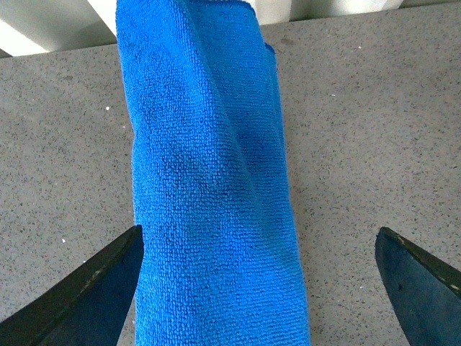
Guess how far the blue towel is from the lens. 15.6 cm
